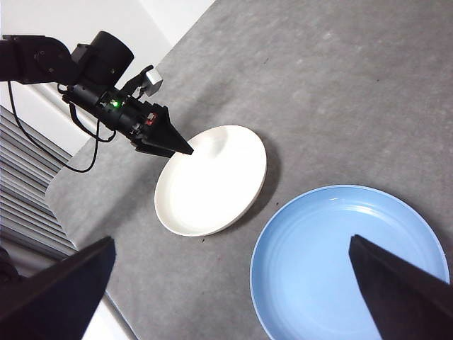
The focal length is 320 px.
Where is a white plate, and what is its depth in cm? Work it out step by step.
Location: (207, 189)
Edge pixels: (166, 227), (257, 136)
Size in the image = √((257 − 166)² + (227 − 136)²) = 129 px
Actual size ≈ 19.5 cm
Depth = focal length × actual size / size in the image = 320 × 19.5 / 129 = 48.4 cm
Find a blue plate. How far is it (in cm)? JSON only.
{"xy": [307, 297], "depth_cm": 35.1}
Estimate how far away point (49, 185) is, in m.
0.754
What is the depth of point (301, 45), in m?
0.602
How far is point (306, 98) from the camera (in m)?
0.523
